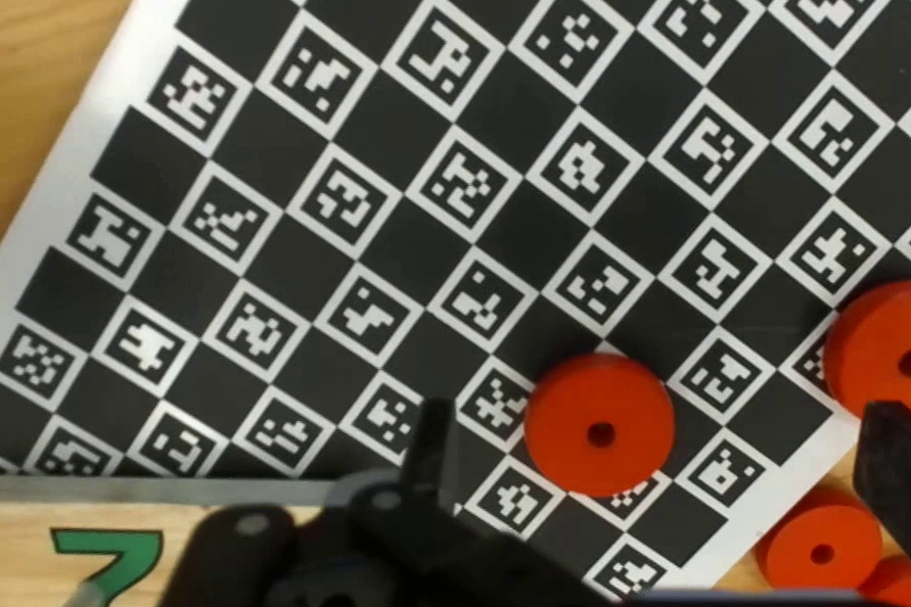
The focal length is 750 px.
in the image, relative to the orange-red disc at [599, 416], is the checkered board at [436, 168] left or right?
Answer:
left
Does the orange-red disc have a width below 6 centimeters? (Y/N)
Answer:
Y
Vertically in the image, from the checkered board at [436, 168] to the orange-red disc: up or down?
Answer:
down
